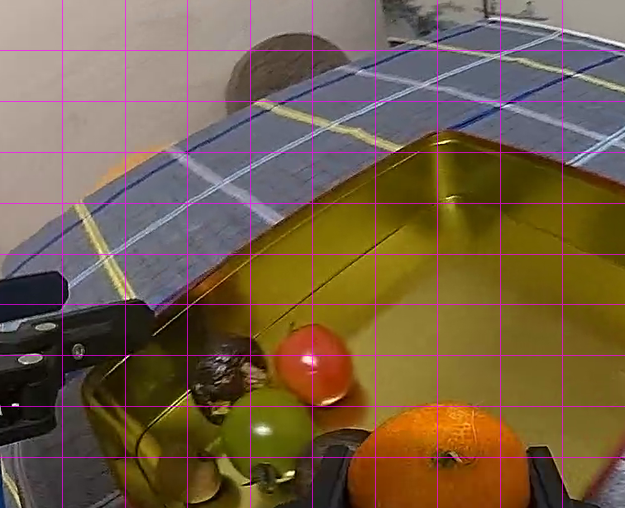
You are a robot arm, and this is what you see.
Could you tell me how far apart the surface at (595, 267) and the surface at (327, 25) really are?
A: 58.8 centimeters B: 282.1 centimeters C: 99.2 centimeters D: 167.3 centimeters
D
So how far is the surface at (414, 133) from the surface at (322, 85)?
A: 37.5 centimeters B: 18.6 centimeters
B
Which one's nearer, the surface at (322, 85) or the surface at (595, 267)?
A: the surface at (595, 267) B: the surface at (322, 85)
A
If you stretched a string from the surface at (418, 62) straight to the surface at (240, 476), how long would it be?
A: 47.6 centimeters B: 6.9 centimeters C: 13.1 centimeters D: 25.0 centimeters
A
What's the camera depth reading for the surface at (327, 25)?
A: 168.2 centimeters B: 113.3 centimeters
A
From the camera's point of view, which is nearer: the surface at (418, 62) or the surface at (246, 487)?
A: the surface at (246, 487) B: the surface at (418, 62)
A
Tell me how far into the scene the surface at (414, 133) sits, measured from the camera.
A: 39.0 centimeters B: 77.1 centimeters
A
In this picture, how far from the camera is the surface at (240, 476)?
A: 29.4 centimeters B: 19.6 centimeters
B
